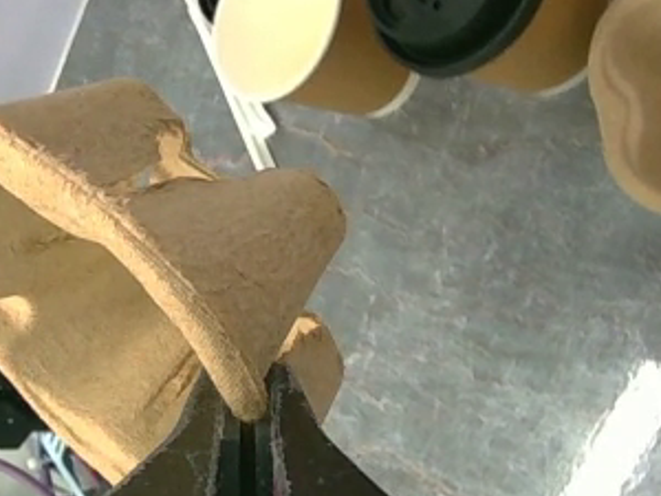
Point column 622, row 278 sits 0.398 m from the camera.
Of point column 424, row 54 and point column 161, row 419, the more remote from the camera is point column 424, row 54.
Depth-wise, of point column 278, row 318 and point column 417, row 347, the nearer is point column 278, row 318.
